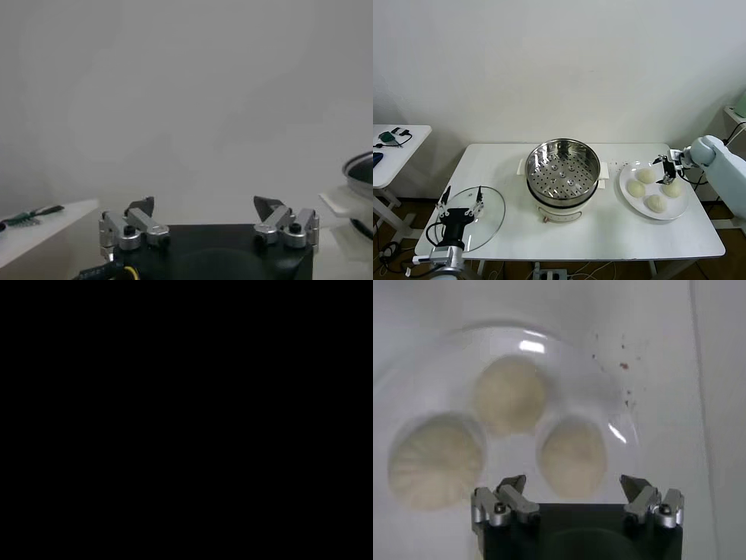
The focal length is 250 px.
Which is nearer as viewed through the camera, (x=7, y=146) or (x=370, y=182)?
(x=370, y=182)

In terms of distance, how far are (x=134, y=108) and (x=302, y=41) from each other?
1.560 ft

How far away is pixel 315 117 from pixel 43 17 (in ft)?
2.732

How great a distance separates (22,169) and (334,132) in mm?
929

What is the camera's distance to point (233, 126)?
67.0 cm

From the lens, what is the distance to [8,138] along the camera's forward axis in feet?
2.647

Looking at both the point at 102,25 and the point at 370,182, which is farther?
the point at 102,25

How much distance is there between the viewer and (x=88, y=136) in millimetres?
752

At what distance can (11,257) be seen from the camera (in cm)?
39.5

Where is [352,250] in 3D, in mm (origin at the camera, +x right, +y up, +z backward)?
(213, -141, -310)

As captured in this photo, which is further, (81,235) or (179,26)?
(81,235)

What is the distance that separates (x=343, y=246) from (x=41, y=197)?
0.823 metres

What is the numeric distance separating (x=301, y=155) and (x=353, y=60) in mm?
264

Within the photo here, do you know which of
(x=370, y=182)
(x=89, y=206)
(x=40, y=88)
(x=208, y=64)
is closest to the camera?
(x=370, y=182)

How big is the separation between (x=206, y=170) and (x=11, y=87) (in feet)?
2.182

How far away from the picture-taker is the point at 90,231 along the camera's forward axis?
2.553ft

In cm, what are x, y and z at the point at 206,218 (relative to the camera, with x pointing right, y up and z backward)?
(5.8, -22.3, -70.5)

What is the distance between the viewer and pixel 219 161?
2.245 feet

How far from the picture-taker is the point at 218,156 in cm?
68.4

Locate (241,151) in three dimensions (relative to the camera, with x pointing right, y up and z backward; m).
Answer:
(0.148, -0.032, -0.671)

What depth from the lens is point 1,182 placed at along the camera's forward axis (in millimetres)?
822

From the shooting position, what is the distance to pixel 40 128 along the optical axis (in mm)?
781

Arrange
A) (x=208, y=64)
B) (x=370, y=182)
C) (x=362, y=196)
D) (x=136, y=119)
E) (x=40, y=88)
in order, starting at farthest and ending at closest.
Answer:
(x=40, y=88) → (x=136, y=119) → (x=208, y=64) → (x=370, y=182) → (x=362, y=196)
